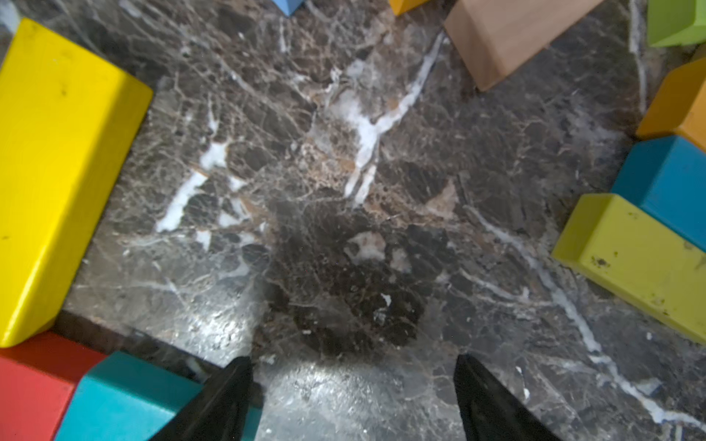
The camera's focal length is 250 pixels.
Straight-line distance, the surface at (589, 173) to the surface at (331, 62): 119 millimeters.
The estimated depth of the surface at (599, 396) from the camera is 120 millimeters.
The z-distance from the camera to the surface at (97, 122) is 74 millimeters.
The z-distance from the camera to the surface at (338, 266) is 101 millimeters.
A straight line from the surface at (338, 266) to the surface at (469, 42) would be 92 millimeters long.
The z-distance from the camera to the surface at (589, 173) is 108 millimeters.
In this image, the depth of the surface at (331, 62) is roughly 93 millimeters.
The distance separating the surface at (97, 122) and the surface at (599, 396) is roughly 229 millimeters.
